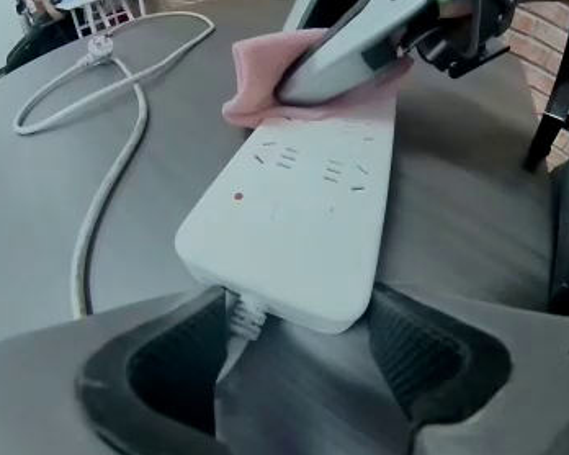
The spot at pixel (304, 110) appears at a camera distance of 14.6 cm.
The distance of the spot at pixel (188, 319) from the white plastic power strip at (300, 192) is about 7.2 cm.
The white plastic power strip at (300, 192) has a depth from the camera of 11.7 cm.
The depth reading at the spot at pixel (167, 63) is 24.9 cm.
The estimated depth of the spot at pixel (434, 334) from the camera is 6.0 cm.
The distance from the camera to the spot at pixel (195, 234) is 10.5 cm.
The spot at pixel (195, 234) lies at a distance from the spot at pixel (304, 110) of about 10.2 cm.
